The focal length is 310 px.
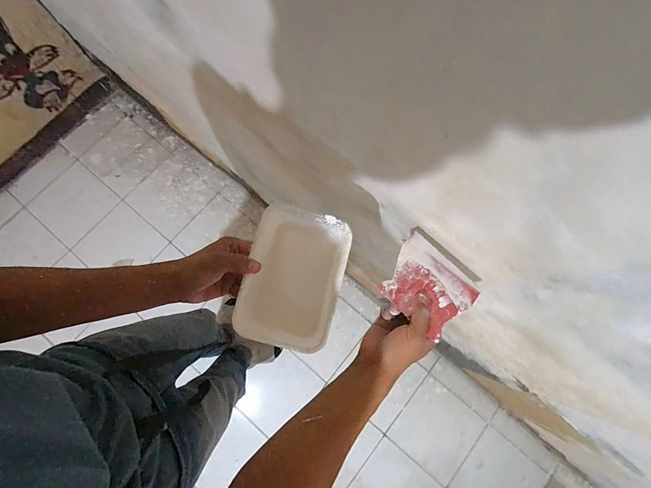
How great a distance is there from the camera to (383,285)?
0.422m

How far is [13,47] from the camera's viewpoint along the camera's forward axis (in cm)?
105.2

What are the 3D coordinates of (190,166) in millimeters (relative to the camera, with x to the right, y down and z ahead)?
(-603, -347, 1378)

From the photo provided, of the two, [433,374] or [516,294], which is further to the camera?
[433,374]

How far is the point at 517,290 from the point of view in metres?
0.420

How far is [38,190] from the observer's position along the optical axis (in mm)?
1321

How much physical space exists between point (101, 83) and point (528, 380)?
185.1cm

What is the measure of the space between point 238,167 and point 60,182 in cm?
86.6

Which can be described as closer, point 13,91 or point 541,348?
point 541,348

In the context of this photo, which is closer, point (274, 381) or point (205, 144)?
point (205, 144)

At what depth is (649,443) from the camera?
523 mm

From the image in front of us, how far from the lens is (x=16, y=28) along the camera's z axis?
1025mm

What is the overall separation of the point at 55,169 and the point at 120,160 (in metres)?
0.265

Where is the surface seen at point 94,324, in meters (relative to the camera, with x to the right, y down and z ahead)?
(-0.427, 0.150, 0.572)

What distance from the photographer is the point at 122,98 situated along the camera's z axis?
139.7 centimetres

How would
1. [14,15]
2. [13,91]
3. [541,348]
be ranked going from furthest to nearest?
[13,91], [14,15], [541,348]

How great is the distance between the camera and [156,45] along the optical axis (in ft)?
2.134

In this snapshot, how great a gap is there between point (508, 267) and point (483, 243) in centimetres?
4.8

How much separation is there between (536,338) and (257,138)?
0.672m

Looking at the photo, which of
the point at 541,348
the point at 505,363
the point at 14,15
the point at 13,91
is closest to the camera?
the point at 541,348

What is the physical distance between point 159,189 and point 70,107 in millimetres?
506

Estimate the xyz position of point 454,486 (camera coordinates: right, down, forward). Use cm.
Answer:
(48.9, 92.0, 117.7)

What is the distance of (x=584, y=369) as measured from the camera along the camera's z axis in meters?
0.482
